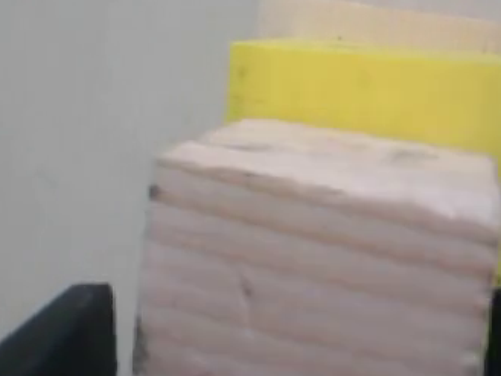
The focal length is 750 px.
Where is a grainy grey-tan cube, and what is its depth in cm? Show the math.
Pixel: (312, 331)
Opposite edges: (137, 289), (485, 344)
Span in the image = sqrt((485 - 137)^2 + (344 - 289)^2) = 352 px
Real span: about 4.7 cm
Distance from the camera = focal length * real span / span in the image = 750 * 4.7 / 352 = 10.0 cm
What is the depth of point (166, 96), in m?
0.31
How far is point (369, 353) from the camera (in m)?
0.10
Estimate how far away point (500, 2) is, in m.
0.27
